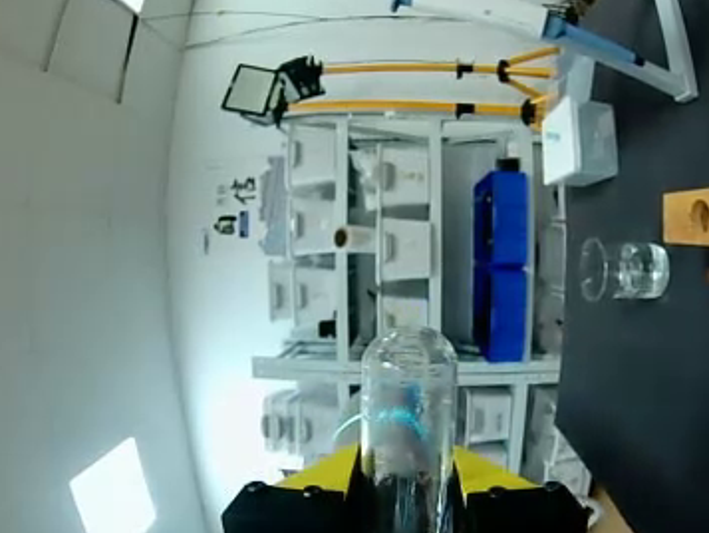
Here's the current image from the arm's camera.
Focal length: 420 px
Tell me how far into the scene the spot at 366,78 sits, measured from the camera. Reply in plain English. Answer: The spot at 366,78 has a depth from the camera of 231.1 cm.
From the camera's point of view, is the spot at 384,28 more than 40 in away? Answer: Yes
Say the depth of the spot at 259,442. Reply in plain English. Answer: The z-distance from the camera to the spot at 259,442 is 257.2 cm.
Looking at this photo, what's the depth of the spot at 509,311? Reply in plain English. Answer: The spot at 509,311 is at a depth of 173.1 cm.
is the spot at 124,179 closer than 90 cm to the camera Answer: No
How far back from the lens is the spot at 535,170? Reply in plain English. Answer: The z-distance from the camera to the spot at 535,170 is 209.0 cm.
